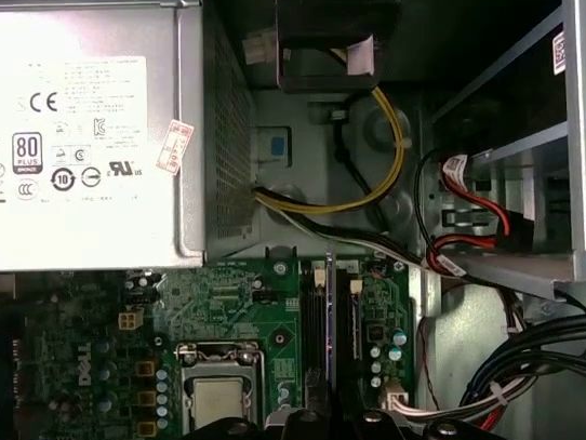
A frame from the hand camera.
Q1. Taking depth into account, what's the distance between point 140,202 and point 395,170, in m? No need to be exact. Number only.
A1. 0.14

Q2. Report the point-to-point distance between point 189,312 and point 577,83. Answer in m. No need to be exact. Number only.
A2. 0.23

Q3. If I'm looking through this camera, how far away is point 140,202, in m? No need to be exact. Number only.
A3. 0.12

